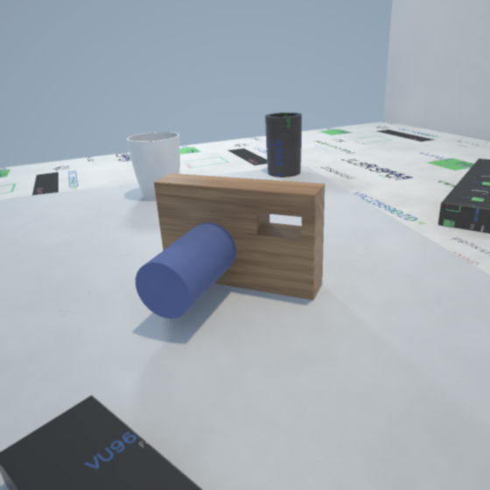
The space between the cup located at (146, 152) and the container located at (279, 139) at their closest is 11 cm.
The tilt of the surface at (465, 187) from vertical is 90 deg.
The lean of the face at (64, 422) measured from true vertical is 90 deg.
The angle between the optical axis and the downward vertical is 66 deg.
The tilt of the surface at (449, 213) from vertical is 0 deg.
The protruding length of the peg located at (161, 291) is 6 cm.
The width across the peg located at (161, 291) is 3 cm.
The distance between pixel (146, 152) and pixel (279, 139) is 16 cm.
